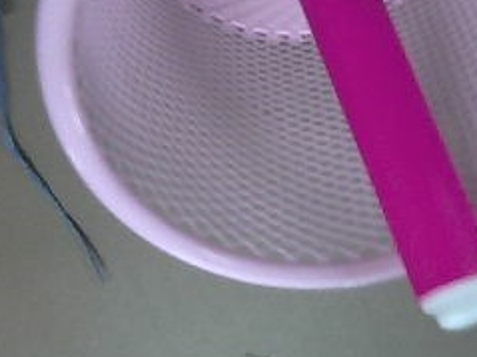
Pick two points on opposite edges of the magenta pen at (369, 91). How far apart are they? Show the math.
Physical span: about 1.4 cm
Endpoints: (340, 104), (413, 74)
Span in the image = sqrt((413 - 340)^2 + (104 - 74)^2) = 79 px
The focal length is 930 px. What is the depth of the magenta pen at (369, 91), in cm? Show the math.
Distance from the camera = focal length * physical span / span in the image = 930 * 1.4 / 79 = 16.5 cm
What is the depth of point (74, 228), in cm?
28.0
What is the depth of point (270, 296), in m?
0.310
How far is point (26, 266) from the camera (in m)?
0.287
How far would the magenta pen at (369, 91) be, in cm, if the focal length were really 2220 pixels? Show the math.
Distance from the camera = focal length * physical span / span in the image = 2220 * 1.4 / 79 = 39.3 cm
